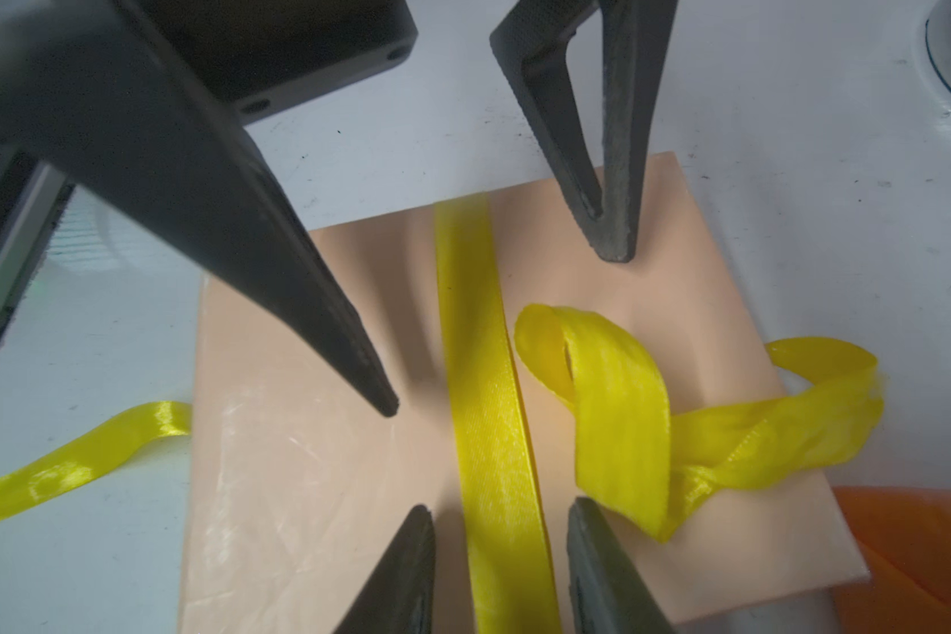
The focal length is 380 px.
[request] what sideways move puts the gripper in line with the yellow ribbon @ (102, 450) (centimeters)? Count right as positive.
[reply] -16.7
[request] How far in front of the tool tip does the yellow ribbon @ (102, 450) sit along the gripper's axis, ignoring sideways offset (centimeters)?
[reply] 6.3
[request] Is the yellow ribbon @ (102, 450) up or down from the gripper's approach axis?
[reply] down
